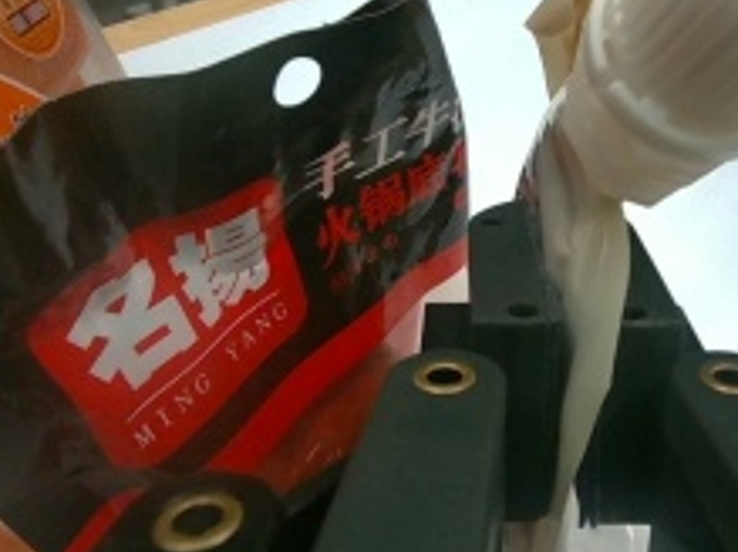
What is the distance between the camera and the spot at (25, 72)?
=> around 0.183 meters
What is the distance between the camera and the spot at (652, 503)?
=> around 0.079 meters
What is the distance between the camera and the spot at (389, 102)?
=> around 0.125 meters
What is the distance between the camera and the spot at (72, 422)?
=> around 0.104 meters
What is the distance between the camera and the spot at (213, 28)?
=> around 0.446 meters
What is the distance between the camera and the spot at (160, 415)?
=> around 0.113 meters
